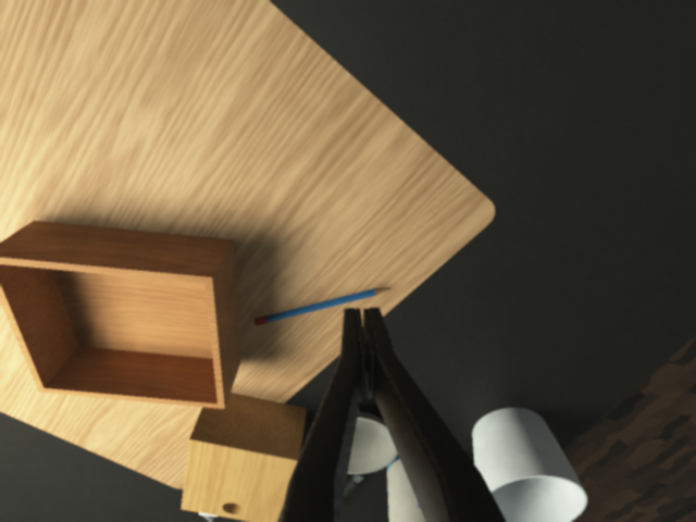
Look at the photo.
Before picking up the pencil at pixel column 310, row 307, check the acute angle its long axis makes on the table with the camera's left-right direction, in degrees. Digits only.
19

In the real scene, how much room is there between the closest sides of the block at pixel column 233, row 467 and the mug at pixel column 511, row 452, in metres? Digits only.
0.174

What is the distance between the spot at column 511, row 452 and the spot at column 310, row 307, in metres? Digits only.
0.232

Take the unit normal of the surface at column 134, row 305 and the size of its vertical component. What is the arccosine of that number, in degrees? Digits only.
0

